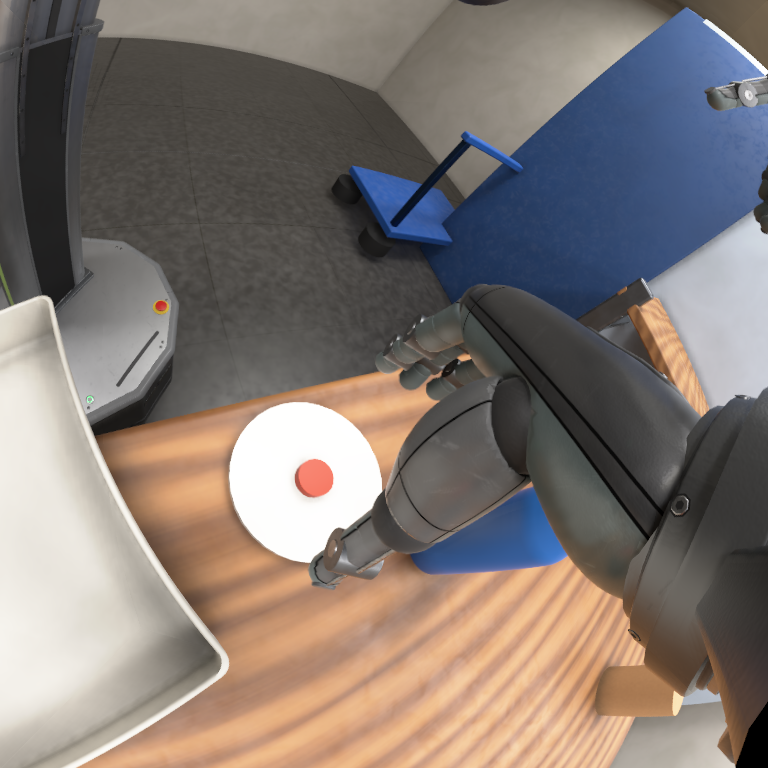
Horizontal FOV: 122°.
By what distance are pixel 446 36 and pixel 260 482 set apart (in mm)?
4690

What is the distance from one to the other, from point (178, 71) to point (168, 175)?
5.125 feet

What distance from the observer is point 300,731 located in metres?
0.212

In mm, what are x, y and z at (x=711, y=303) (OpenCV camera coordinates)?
(1389, -342, 1053)

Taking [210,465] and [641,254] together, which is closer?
[210,465]

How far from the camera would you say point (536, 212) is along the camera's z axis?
1.560 meters

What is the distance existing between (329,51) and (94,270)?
13.005 ft

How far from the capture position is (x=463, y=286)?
199.3cm

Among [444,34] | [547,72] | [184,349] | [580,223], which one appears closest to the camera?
[184,349]

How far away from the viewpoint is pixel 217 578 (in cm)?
25.0

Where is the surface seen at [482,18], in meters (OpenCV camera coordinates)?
(1.037, -3.849, 2.281)

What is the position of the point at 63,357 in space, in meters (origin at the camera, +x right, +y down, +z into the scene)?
(-0.246, -0.020, 0.199)

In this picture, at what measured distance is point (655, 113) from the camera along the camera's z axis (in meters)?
0.954

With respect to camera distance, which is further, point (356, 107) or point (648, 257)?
point (356, 107)

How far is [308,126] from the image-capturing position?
2192 mm

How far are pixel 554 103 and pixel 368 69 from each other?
2.379m

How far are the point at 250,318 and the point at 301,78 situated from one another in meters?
3.156

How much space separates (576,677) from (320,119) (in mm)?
3399

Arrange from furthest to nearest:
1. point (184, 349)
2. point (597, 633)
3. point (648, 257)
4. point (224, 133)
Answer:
point (224, 133)
point (648, 257)
point (184, 349)
point (597, 633)

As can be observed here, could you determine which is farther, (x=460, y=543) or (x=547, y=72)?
(x=547, y=72)

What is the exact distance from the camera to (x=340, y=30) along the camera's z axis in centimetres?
253.6

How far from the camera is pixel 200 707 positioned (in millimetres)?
183

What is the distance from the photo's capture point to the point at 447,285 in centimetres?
207.5
